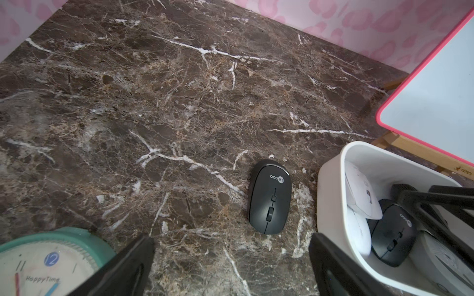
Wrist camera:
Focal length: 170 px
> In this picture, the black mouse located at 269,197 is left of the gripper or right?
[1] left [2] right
2
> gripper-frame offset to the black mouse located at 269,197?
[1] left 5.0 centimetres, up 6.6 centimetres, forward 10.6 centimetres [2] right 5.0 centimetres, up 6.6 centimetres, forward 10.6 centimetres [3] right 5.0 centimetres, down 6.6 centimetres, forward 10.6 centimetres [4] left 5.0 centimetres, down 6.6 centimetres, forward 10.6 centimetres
3
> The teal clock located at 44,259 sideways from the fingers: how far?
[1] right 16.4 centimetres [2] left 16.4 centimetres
2
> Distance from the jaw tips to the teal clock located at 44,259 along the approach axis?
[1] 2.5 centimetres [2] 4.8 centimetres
1
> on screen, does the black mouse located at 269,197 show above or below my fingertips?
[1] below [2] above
2
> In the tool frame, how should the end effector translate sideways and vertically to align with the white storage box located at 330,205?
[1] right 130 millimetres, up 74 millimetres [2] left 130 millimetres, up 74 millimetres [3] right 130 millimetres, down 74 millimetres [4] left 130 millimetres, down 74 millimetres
3
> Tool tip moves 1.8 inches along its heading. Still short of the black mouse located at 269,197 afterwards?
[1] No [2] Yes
2
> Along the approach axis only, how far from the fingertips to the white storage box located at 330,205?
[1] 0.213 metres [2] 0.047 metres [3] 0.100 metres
3
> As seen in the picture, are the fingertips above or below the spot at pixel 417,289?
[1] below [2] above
2
